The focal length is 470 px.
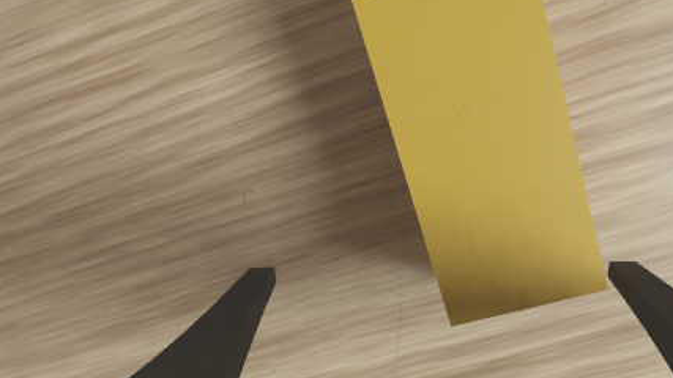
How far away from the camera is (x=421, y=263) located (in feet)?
0.459

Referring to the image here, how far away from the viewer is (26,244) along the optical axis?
163 millimetres

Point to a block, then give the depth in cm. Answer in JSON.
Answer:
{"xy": [484, 134], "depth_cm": 10.0}

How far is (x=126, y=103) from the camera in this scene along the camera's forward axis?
145mm

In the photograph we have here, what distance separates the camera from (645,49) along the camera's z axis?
4.52 inches

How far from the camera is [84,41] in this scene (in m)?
0.144

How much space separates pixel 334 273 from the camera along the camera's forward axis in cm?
14.6

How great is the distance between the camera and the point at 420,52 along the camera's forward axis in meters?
0.099

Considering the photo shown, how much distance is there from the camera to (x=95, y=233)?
0.517 feet

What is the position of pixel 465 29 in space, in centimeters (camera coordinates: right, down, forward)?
(2.8, -3.4, 9.6)
